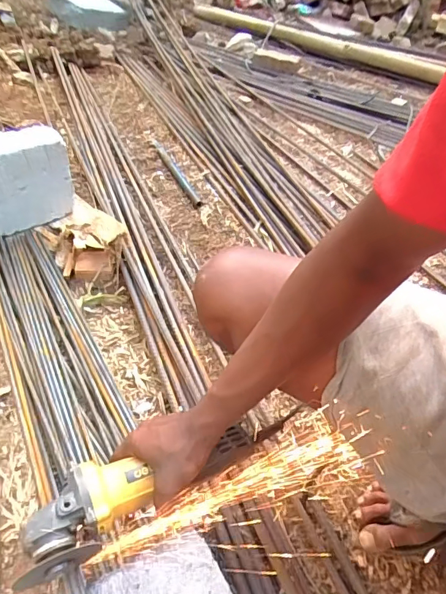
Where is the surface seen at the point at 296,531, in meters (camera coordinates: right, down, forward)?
(0.103, 0.329, 0.629)

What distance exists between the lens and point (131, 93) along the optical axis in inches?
77.77

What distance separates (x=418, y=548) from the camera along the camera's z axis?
2.012ft

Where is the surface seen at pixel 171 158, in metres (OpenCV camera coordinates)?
(-0.169, -0.459, 1.486)

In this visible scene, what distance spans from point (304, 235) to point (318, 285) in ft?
2.44

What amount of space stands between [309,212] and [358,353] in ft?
2.80

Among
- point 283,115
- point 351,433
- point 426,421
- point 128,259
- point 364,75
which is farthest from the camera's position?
point 364,75

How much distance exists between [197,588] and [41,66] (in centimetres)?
238.2

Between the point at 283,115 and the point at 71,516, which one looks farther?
the point at 283,115

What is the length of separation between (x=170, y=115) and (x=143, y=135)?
222mm

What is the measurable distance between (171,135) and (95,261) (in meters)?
0.78

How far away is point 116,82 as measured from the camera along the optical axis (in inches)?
83.87

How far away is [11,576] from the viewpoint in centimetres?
59.0

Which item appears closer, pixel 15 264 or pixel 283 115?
pixel 15 264

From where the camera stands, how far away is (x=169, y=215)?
1.21 m

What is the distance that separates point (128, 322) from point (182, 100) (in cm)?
132.7

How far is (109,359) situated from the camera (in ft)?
2.77

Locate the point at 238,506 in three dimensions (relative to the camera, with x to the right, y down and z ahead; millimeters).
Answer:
(20, 270, 578)

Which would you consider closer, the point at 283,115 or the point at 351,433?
the point at 351,433

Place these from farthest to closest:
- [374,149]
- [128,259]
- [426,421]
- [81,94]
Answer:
[81,94], [374,149], [128,259], [426,421]

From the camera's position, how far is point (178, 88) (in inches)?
79.71

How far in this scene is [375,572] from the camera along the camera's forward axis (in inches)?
23.55

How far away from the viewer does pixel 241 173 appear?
137.3cm
